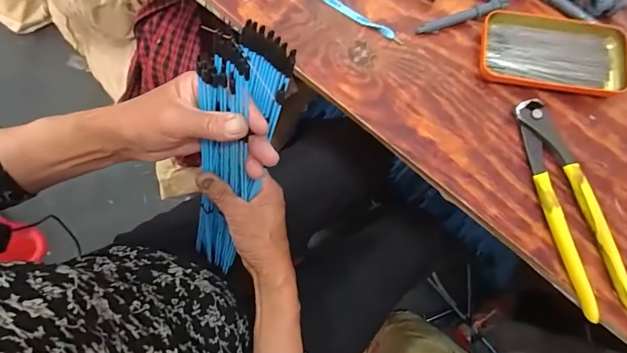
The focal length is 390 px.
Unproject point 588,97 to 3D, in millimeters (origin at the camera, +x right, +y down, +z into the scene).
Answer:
(285, -82, 400)

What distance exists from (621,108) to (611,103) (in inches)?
0.43

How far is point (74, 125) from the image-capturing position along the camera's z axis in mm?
336

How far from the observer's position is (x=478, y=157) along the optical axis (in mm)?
380

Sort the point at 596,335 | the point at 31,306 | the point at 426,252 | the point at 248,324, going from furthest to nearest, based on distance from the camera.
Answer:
1. the point at 596,335
2. the point at 426,252
3. the point at 248,324
4. the point at 31,306

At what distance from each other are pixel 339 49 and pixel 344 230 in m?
0.292

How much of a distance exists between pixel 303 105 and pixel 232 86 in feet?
2.524

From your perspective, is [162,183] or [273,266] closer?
[273,266]

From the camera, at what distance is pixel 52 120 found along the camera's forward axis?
1.109ft

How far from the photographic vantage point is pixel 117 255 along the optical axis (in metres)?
0.471

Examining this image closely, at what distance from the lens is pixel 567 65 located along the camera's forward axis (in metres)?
0.403

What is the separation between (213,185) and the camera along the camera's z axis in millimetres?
392

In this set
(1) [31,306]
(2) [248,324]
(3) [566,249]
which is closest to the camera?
(1) [31,306]

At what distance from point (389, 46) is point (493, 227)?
212 millimetres

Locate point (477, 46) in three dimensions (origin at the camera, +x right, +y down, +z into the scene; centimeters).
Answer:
(17.5, -13.9, 41.5)

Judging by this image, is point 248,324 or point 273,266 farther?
point 248,324

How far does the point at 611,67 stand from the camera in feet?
1.347

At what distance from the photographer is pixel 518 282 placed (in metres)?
0.968

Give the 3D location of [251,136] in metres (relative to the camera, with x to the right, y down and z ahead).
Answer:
(-0.051, -0.034, 0.328)

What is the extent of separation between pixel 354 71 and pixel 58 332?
32.8 centimetres

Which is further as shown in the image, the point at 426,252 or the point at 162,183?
the point at 162,183

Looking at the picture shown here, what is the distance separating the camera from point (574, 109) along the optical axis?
397 mm

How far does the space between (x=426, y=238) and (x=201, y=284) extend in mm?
330
